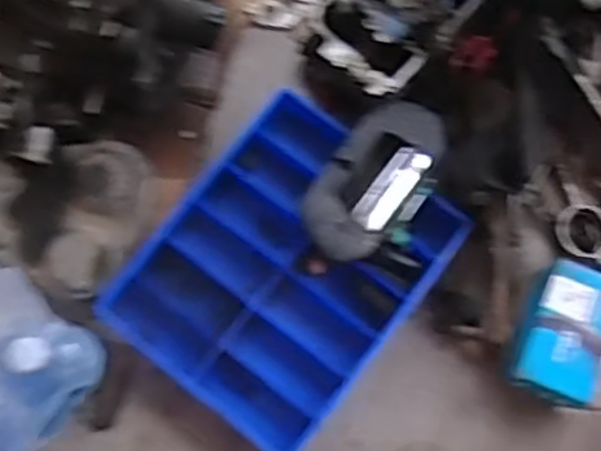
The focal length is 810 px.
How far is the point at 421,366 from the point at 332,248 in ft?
0.763

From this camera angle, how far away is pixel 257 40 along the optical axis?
1.342 meters

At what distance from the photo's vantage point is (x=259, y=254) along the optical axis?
1.220 meters

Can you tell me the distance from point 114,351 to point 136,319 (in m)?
0.080

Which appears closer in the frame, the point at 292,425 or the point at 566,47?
the point at 292,425

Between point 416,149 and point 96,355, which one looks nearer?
point 96,355

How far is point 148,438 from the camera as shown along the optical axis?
1.157 metres

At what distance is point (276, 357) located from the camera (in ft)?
3.840

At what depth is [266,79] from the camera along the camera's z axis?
4.373 feet

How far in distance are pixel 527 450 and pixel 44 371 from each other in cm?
70.2

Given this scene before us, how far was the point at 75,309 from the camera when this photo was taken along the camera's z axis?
1165mm

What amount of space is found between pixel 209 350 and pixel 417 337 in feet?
1.007

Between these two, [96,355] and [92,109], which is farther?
[92,109]

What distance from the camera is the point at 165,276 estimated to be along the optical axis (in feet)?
3.881

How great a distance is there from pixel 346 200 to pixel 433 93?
0.725 ft

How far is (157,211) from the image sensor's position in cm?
119.8

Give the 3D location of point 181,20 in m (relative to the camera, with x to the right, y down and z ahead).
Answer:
(-0.168, -0.289, 1.138)

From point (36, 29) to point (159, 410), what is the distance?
584 millimetres

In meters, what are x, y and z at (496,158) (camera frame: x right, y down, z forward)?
(0.291, -0.100, 1.272)

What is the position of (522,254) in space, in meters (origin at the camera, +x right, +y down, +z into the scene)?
(0.331, 0.045, 1.280)

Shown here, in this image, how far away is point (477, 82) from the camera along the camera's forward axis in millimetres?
1262
